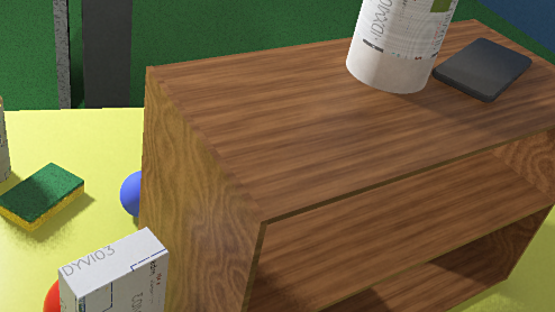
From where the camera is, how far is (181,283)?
0.561 metres

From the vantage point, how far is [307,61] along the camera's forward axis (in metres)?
0.580

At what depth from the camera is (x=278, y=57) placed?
0.575 m

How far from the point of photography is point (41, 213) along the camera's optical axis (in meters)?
0.728

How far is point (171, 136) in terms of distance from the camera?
0.498 meters

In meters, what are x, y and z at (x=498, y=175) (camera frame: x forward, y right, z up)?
(0.744, 0.293, -0.025)

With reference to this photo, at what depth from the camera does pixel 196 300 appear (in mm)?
534

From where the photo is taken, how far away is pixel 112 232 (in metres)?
0.755

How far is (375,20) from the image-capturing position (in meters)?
0.527

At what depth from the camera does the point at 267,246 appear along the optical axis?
57.5 cm
